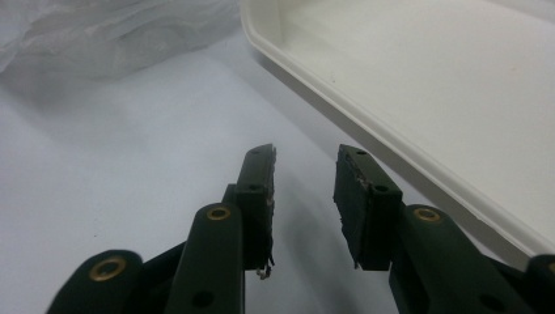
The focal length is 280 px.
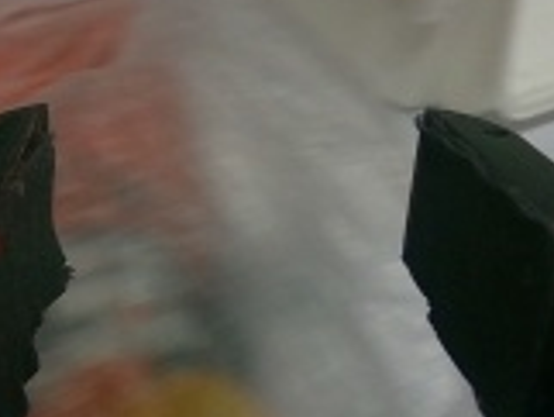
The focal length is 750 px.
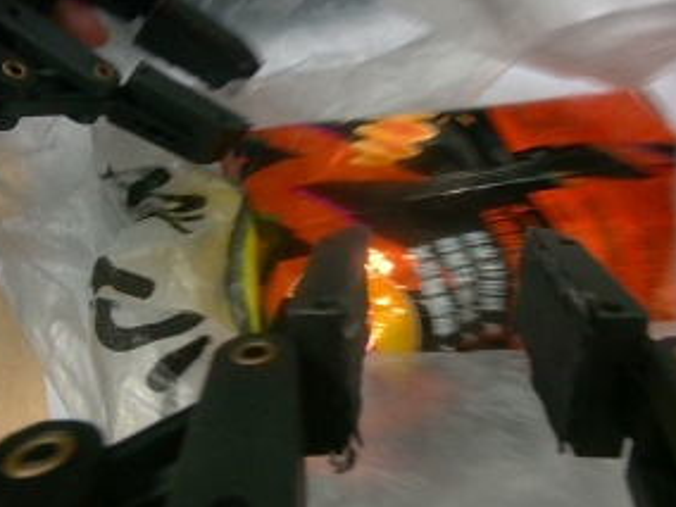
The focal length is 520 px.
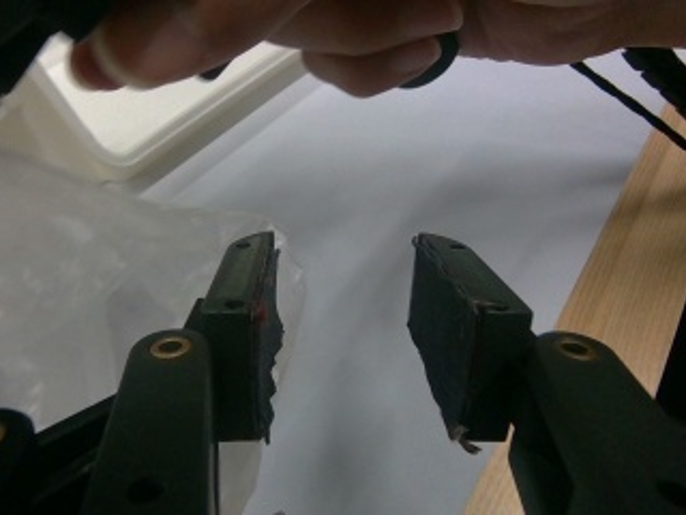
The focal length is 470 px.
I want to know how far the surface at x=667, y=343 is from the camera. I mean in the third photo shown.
About 68 mm.
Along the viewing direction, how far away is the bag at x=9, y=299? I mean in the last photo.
About 182 mm.
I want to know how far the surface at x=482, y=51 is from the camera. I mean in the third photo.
About 320 mm.
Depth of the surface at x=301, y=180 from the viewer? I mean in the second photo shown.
About 253 mm.
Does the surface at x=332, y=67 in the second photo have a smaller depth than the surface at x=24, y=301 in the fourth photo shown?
No.
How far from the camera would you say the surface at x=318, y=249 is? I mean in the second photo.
About 237 mm.
